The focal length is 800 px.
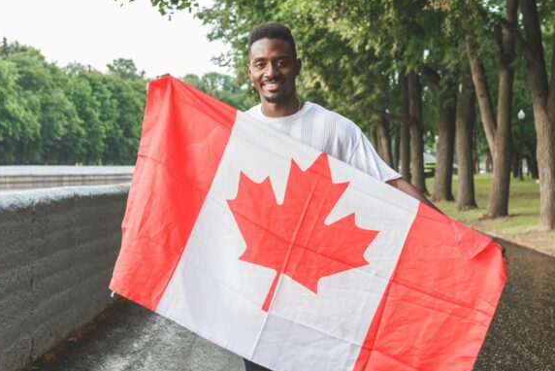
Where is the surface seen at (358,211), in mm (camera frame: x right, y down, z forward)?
(355, 113, 3484)

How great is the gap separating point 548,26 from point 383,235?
2940 cm

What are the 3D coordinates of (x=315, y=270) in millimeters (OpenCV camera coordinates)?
(167, 370, 3463)

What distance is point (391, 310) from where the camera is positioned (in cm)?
347

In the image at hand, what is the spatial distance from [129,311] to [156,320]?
628 millimetres

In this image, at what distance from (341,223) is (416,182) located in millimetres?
29396

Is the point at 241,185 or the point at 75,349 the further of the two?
the point at 75,349

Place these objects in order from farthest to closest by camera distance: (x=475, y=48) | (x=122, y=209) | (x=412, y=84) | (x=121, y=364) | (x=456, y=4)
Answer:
(x=412, y=84)
(x=475, y=48)
(x=456, y=4)
(x=122, y=209)
(x=121, y=364)

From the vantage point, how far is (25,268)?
18.3 feet

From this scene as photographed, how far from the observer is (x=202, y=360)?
6220mm

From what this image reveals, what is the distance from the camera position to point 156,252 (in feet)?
11.7

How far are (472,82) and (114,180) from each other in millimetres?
27166

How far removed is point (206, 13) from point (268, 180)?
33.9 meters

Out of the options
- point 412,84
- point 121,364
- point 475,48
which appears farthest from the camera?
point 412,84

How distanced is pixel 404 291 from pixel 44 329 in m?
3.47

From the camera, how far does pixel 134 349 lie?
257 inches

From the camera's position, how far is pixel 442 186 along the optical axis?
31.6 meters

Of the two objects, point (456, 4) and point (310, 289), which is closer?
point (310, 289)

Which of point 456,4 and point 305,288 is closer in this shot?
point 305,288

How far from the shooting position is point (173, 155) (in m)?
3.67

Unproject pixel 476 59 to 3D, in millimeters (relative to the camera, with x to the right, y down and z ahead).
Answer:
(5270, -3321, 20963)

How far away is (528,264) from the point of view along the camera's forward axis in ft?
42.0

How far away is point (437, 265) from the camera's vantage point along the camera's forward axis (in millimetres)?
3470
